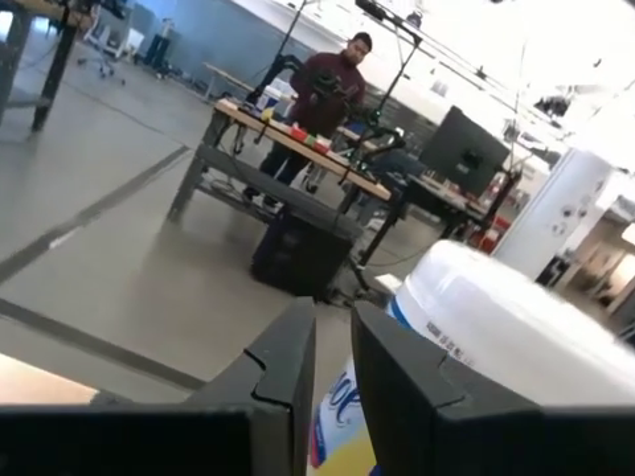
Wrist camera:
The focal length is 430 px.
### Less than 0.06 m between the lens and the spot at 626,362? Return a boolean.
false

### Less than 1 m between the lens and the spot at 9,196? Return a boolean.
false

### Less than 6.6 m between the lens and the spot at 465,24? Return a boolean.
true

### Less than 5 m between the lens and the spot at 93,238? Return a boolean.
true

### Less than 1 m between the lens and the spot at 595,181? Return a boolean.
false

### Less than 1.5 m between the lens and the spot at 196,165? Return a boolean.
false

